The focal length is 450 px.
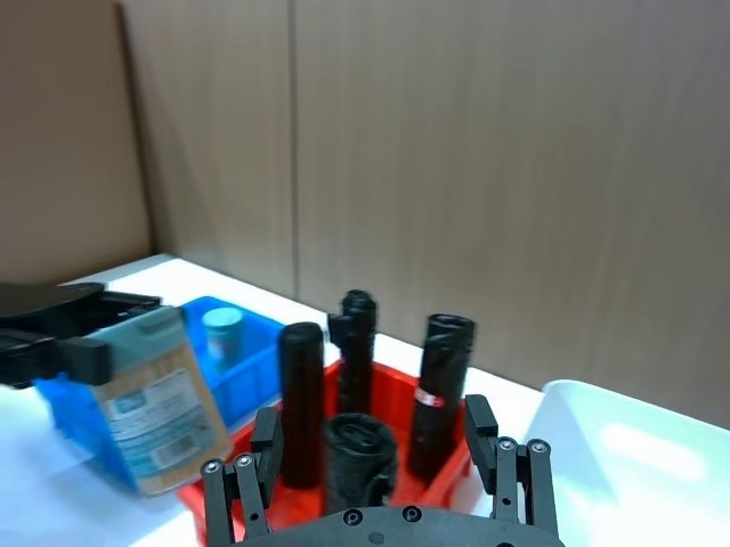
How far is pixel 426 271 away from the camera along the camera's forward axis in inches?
24.81

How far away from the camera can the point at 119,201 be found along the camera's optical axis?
0.870m

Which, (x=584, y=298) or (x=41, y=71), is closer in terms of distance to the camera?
(x=584, y=298)

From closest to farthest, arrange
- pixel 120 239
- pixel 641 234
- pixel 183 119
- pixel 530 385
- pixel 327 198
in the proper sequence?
pixel 641 234 < pixel 530 385 < pixel 327 198 < pixel 183 119 < pixel 120 239

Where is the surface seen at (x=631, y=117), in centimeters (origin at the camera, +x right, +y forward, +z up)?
(26.7, 44.2, 15.6)

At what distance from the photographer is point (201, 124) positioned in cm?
78.2

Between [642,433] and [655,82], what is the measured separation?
1.072ft

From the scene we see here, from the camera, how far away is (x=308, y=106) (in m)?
0.653

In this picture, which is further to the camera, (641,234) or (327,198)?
(327,198)

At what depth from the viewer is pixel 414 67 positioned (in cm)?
54.9

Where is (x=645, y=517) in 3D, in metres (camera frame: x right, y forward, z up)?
(0.259, 0.408, -0.224)

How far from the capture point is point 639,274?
1.579 ft

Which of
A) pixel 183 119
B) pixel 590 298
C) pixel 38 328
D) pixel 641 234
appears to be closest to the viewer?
pixel 38 328

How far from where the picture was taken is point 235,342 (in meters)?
0.563

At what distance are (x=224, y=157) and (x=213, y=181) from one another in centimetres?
5.5

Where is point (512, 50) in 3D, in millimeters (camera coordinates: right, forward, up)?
(162, 483, 243)

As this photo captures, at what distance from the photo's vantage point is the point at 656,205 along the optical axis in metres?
0.453

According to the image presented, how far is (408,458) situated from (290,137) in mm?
487

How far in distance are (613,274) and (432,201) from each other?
23.0 centimetres

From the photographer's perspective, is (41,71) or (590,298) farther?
(41,71)

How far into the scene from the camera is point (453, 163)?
0.560m

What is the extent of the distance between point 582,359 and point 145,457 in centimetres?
50.4

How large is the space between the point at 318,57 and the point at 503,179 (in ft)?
1.009
